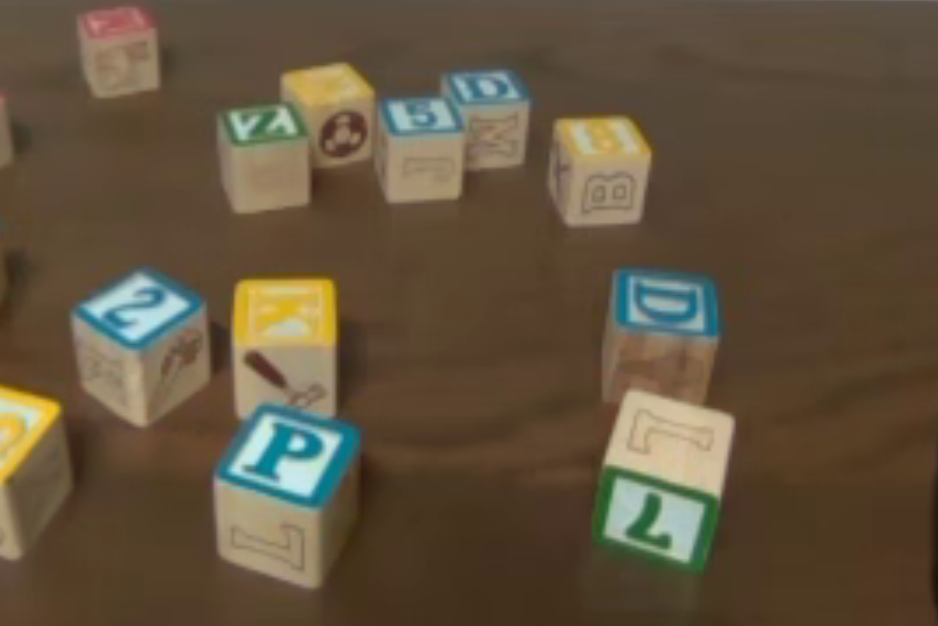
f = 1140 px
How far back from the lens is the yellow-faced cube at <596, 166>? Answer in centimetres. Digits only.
42.7
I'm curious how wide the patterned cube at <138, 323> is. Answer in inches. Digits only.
1.7
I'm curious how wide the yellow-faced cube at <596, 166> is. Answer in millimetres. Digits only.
37
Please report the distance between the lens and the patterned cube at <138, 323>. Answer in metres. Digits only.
0.334
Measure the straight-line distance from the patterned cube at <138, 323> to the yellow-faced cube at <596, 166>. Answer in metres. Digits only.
0.186
